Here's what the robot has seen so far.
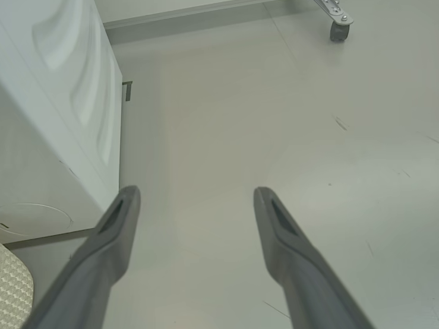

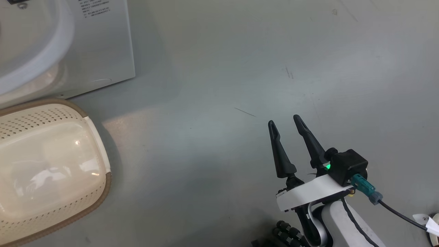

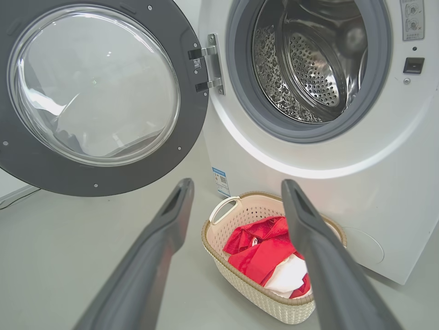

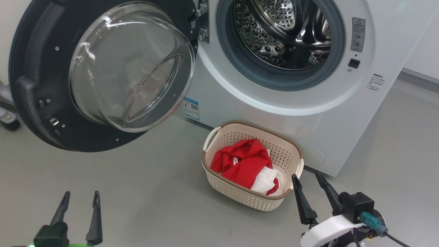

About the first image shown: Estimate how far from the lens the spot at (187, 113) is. Approx. 67.3 cm
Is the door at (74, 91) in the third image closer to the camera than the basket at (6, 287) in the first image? No
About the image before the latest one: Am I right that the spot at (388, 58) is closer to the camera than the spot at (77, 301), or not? Yes
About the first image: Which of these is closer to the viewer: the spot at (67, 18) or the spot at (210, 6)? The spot at (67, 18)
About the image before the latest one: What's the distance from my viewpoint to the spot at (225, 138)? Approx. 61.6 cm
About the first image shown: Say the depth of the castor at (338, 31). Approx. 78.1 cm
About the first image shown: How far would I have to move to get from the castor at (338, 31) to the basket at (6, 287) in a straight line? Approx. 87.4 cm
